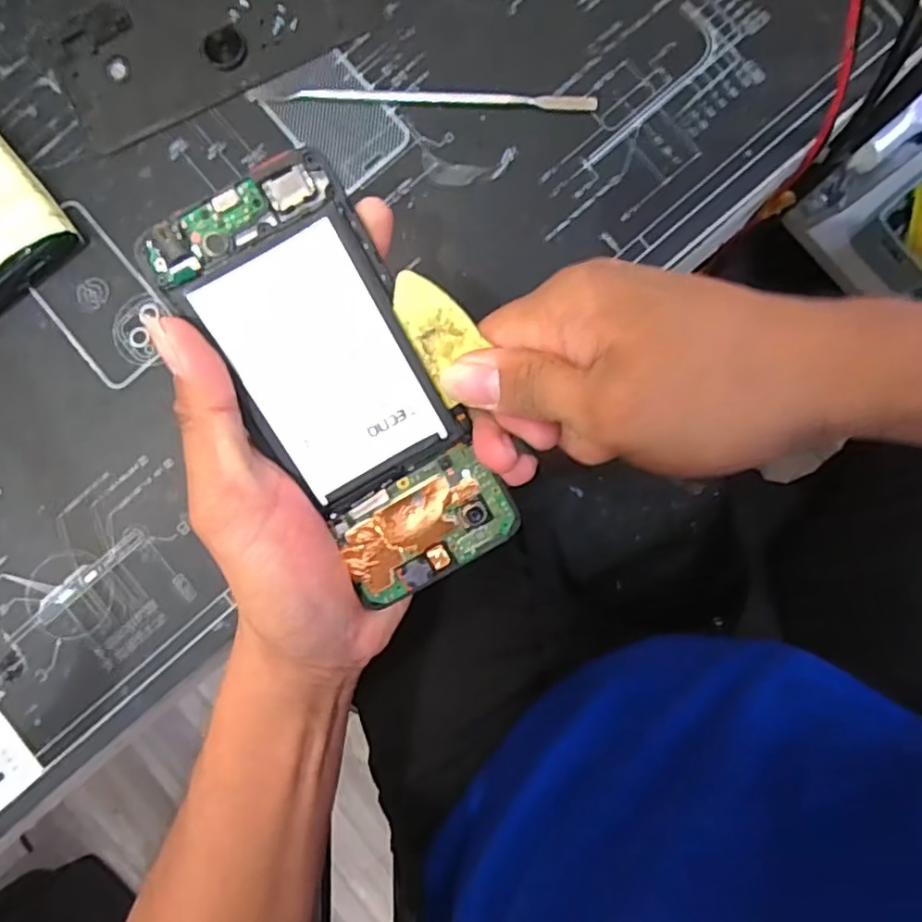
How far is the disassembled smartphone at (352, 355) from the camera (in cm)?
23.1
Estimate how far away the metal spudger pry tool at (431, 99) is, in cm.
30.2
